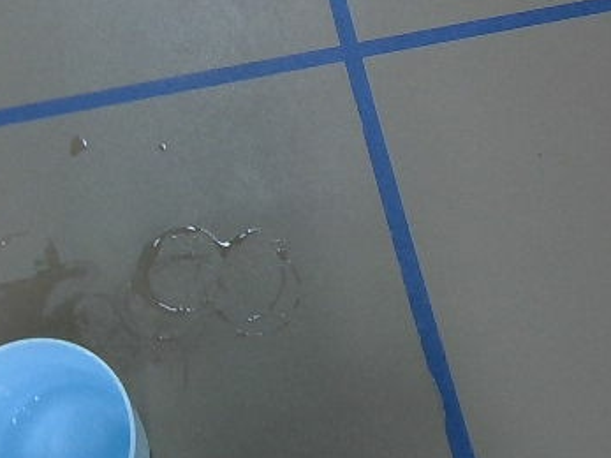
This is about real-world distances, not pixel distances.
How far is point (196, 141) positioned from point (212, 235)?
54mm

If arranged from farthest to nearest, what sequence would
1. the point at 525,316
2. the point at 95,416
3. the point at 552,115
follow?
1. the point at 552,115
2. the point at 525,316
3. the point at 95,416

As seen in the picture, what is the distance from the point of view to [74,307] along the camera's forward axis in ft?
1.32

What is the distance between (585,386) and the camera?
0.39 m

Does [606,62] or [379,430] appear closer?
[379,430]

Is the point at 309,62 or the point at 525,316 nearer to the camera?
the point at 525,316

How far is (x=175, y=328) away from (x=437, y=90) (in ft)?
0.62

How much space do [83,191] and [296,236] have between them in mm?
113

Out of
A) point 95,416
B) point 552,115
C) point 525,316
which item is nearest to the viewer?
point 95,416

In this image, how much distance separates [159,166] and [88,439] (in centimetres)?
14.1

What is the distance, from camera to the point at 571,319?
1.305 feet

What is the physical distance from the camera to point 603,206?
417mm

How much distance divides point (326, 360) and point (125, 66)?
7.71 inches

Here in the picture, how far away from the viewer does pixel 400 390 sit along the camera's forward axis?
388 mm

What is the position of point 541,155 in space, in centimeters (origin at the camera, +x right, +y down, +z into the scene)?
(12.5, -3.9, 42.7)

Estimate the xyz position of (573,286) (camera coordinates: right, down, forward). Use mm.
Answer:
(133, 28, 403)

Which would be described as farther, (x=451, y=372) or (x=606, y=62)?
(x=606, y=62)

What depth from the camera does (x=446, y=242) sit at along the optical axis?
1.351 feet

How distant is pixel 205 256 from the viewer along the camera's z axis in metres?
0.41

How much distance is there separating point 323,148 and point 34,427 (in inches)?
7.65

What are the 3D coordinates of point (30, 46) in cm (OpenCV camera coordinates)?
(-15.3, -10.2, 45.2)

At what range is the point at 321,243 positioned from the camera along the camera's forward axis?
1.352 ft

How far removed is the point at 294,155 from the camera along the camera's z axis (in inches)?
16.88
